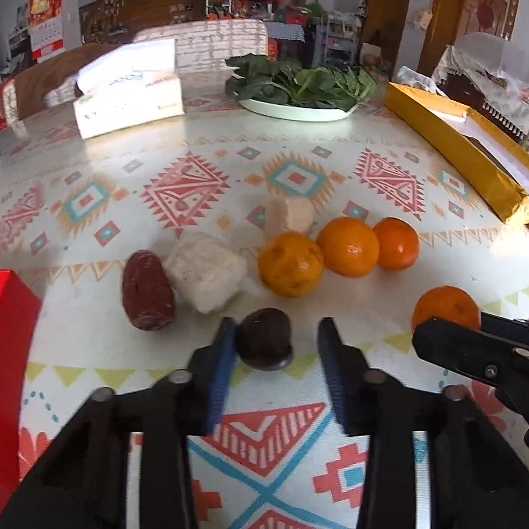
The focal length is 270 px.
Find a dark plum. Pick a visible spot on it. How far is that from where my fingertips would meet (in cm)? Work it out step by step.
Where the fingertips would meet: at (277, 324), depth ≈ 13.1 cm
Dark plum: at (264, 339), depth ≈ 10.9 cm
Ahead = object depth − fingertip depth = 10.9 − 13.1 = -2.2 cm
Right of the fingertips ≈ -0.5 cm
Down from the fingertips ≈ 0.1 cm
Straight-line distance = √(ahead² + right² + down²) = √((-2.2)² + (-0.5)² + 0.1²) = 2.3 cm
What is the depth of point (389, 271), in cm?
16.3
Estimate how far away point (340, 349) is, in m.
0.09
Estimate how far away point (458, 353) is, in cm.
7.9
